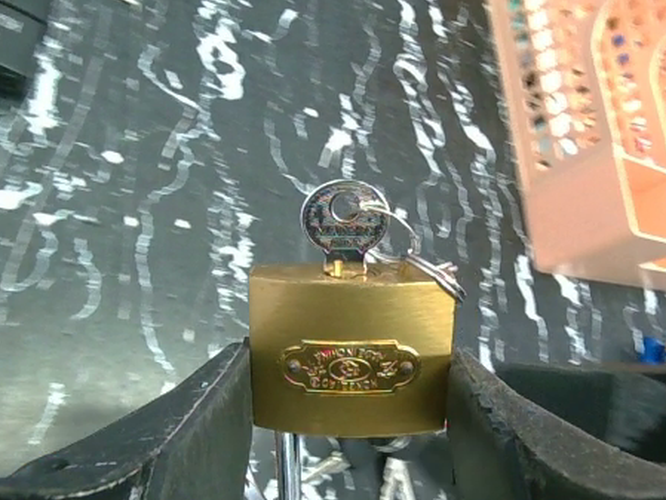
In this picture, how far from the camera is pixel (241, 126), in cm? Answer: 35.9 cm
Distance of pixel (79, 404) from the lens, in cm? Answer: 26.2 cm
What's the distance from my viewpoint to pixel (500, 493), in cm? Answer: 8.6 cm
what is the distance from camera to pixel (324, 43) minus the distance to pixel (107, 31)
Answer in cm. Answer: 8.7 cm
From the camera, how far is pixel (246, 258), in cm? Answer: 33.1 cm
distance from camera to pixel (319, 321), in cm? Answer: 12.9 cm
